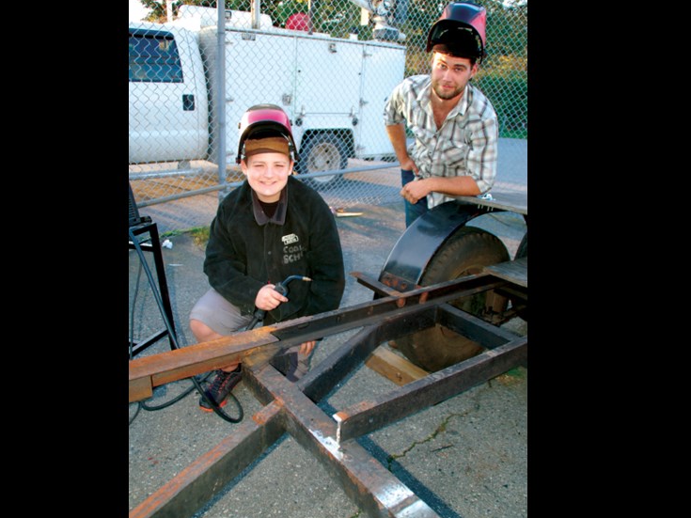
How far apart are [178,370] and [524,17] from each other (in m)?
11.0

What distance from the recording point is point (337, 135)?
32.1ft

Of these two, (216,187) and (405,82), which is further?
(216,187)

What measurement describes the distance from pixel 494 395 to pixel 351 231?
4295mm

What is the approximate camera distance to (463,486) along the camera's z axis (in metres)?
2.58

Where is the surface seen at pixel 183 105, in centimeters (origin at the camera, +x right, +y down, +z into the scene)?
(-227, -215, 749)

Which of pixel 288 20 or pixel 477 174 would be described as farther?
pixel 288 20

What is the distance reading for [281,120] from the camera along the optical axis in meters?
2.52

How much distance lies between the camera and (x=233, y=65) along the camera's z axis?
7.60 m

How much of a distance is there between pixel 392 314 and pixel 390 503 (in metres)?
1.19

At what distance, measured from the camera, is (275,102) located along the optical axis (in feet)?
26.8

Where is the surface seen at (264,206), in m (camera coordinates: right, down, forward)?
(-0.42, -0.27, 2.78)

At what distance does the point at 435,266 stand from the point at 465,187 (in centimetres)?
66

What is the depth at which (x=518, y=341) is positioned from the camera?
7.40 feet

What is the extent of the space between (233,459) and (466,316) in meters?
1.50

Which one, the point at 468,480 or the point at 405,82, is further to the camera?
the point at 405,82

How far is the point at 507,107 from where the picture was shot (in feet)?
48.0

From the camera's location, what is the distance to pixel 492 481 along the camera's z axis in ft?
8.59

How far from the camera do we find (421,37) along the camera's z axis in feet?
37.0

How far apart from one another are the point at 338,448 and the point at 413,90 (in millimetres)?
2976

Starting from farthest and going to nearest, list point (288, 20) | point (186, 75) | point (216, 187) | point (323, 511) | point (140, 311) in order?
1. point (288, 20)
2. point (186, 75)
3. point (216, 187)
4. point (140, 311)
5. point (323, 511)

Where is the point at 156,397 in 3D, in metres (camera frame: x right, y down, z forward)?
(-1.13, 0.82, 3.16)

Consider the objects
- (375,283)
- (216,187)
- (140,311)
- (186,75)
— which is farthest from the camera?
(186,75)
